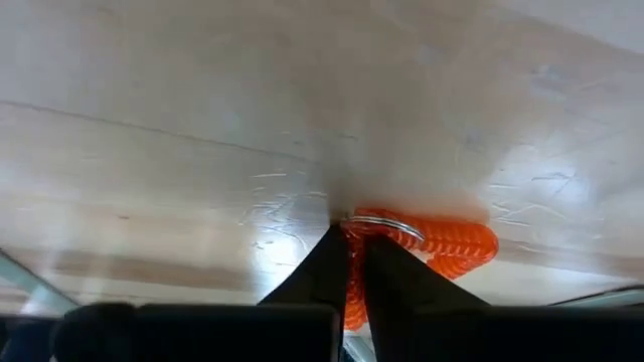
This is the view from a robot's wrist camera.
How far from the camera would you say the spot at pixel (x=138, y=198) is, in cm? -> 8.6 cm
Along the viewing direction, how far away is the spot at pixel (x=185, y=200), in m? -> 0.086 m
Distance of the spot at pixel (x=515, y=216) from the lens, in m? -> 0.094 m
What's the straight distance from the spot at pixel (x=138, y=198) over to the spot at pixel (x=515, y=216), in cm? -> 10.5 cm
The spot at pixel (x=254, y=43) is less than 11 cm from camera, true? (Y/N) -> Y
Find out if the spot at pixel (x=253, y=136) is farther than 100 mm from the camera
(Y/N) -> N
